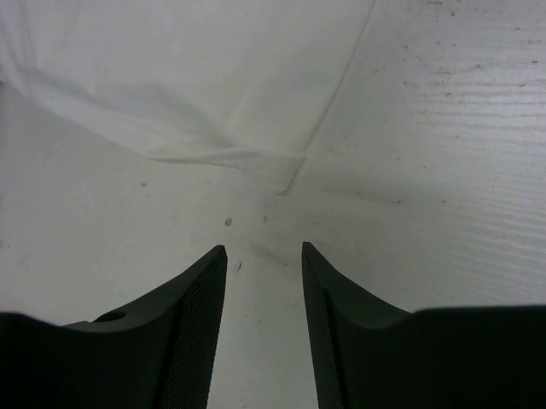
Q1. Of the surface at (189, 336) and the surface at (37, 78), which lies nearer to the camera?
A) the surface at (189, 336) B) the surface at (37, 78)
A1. A

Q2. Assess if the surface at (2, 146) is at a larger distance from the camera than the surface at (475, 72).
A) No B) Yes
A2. B

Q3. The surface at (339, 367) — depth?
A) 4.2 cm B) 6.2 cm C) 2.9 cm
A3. B

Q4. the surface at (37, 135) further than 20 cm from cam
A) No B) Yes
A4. B

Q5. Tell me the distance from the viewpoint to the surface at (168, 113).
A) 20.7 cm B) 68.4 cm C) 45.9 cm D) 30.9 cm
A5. A

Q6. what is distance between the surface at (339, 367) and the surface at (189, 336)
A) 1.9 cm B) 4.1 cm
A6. B

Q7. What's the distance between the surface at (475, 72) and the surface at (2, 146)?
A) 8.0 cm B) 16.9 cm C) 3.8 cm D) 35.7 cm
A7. D

